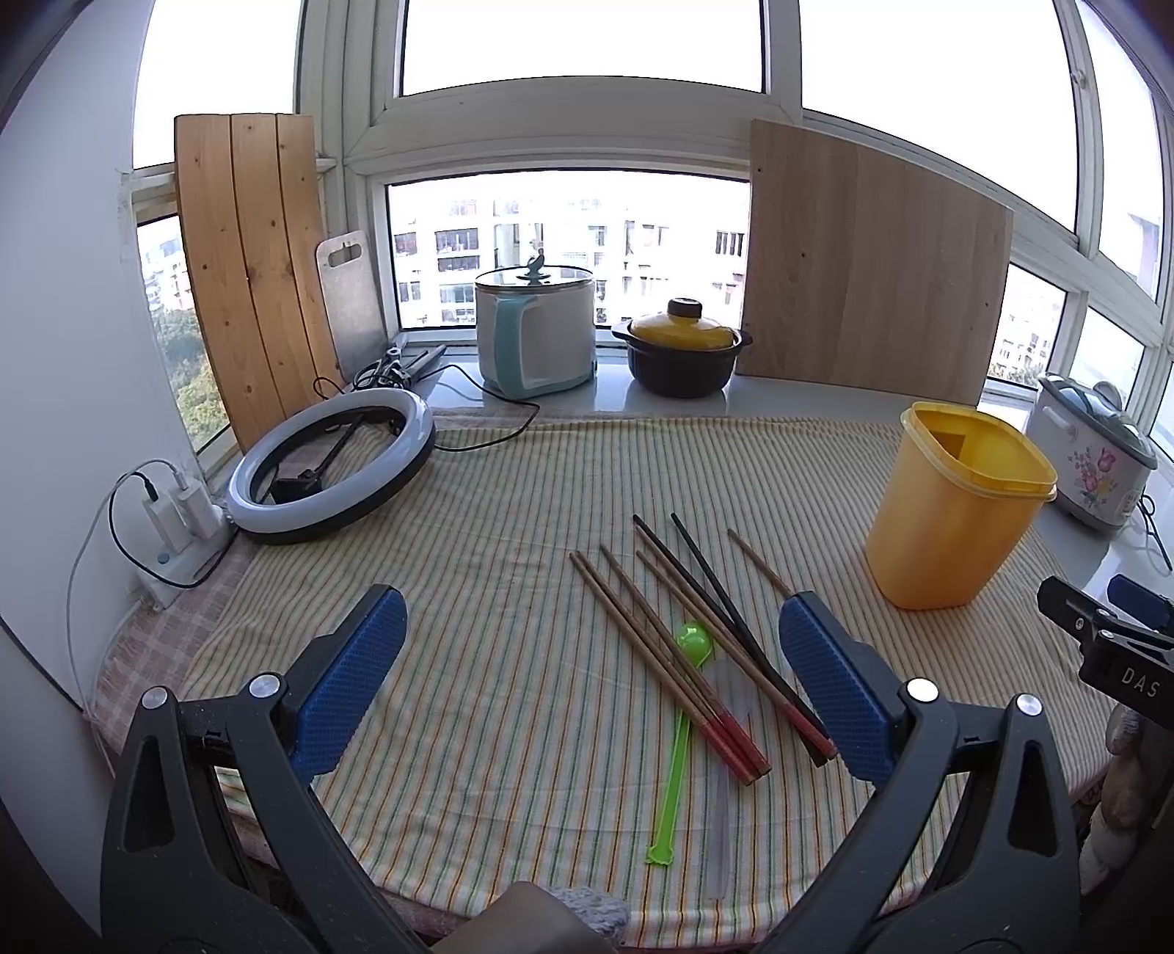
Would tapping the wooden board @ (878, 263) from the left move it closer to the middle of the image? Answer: no
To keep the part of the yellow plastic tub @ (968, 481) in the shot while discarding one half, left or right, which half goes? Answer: left
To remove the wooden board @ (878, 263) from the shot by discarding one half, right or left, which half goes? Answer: right
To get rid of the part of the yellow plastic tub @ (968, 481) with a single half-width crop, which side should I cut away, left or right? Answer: right
